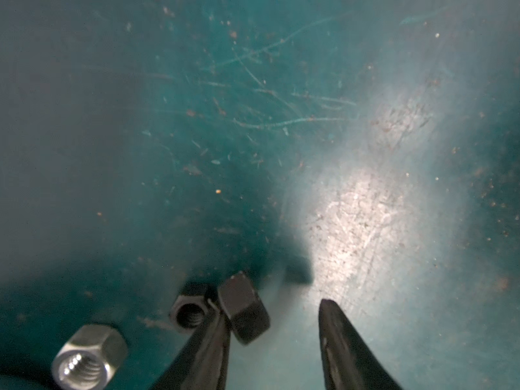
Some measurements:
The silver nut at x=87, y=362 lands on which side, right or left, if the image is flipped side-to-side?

right

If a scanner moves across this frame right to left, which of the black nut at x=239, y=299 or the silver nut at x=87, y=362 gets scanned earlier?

the black nut

